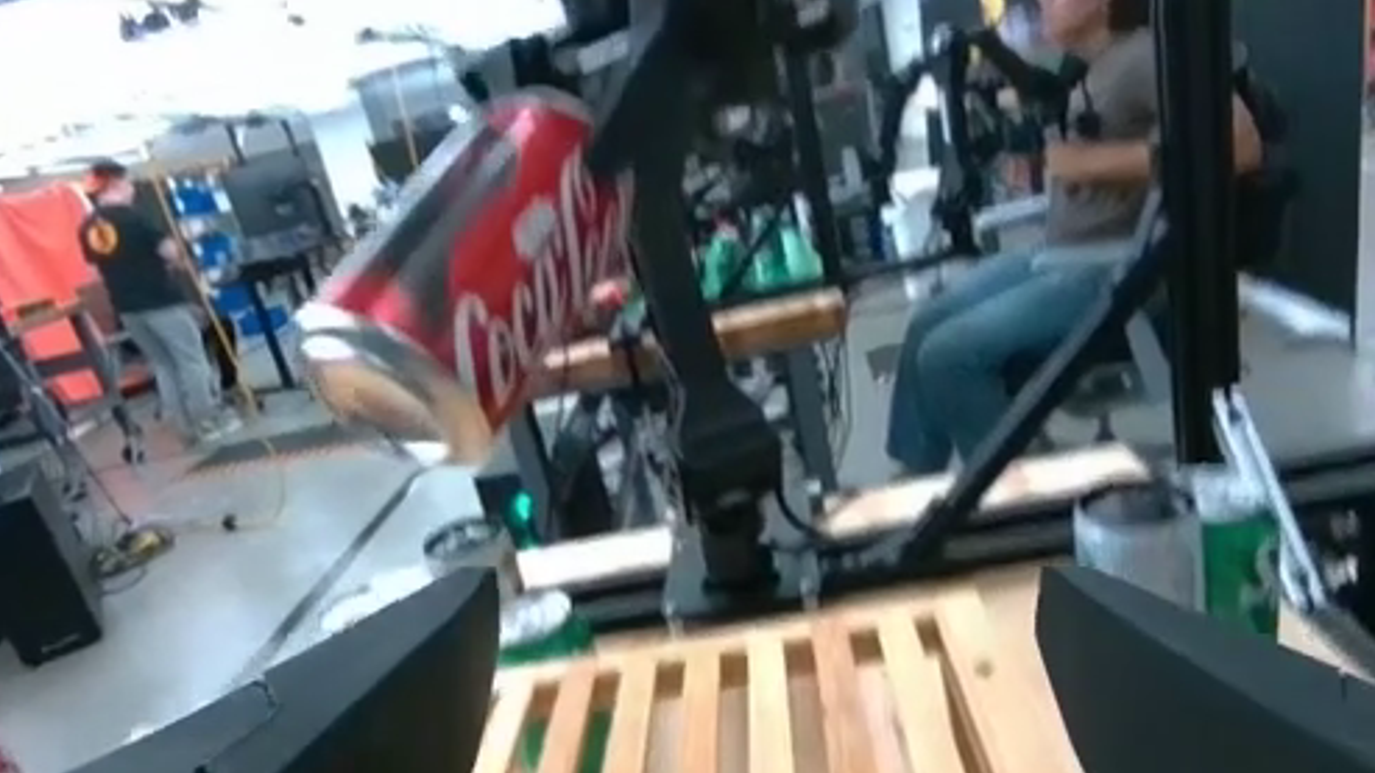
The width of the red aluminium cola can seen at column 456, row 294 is 62 millimetres.
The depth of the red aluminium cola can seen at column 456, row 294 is 252 millimetres.
